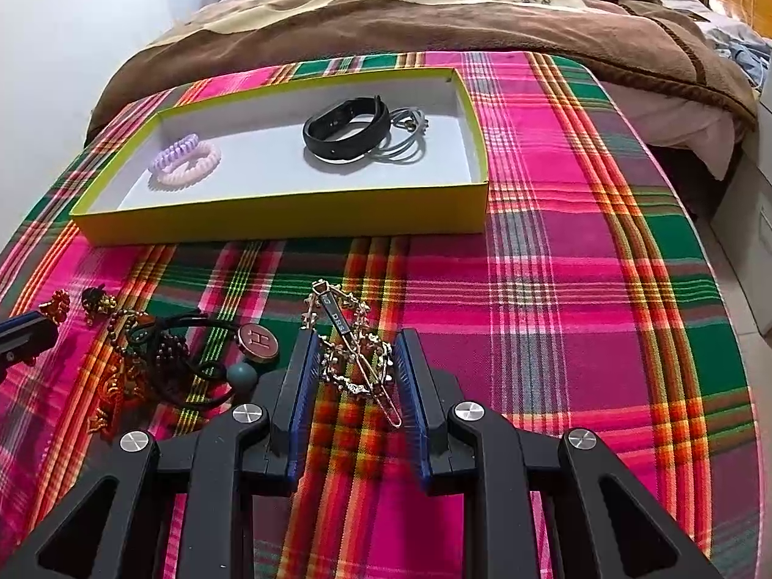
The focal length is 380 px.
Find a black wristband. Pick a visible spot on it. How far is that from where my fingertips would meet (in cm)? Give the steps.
Where the fingertips would meet: pixel (356, 350), depth ~ 12.9 cm
Black wristband: pixel (324, 124), depth ~ 26.4 cm
Ahead = object depth - fingertip depth = 26.4 - 12.9 = 13.5 cm
Right of the fingertips ~ -2.2 cm
Down from the fingertips ~ -12.5 cm
Distance = sqrt(ahead**2 + right**2 + down**2) = sqrt(13.5**2 + (-2.2)**2 + (-12.5)**2) = 18.5 cm
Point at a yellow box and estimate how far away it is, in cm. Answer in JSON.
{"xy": [272, 204], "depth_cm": 18.7}
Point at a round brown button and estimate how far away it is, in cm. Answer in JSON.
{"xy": [259, 345], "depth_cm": 15.5}
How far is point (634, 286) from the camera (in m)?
0.147
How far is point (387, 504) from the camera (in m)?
0.111
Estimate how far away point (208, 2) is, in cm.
200.8
